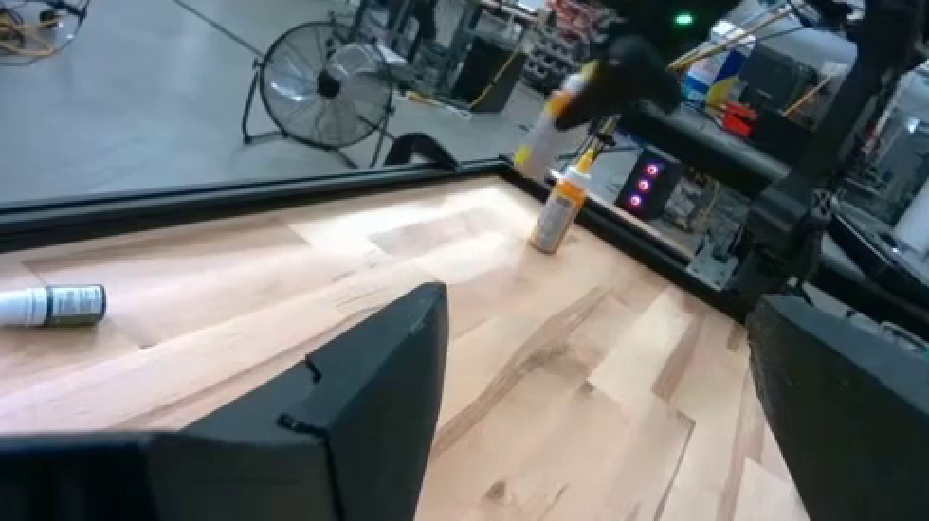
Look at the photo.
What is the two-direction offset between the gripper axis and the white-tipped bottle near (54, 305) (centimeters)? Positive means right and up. (-25.2, -9.1)
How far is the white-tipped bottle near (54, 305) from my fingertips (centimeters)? 31.4
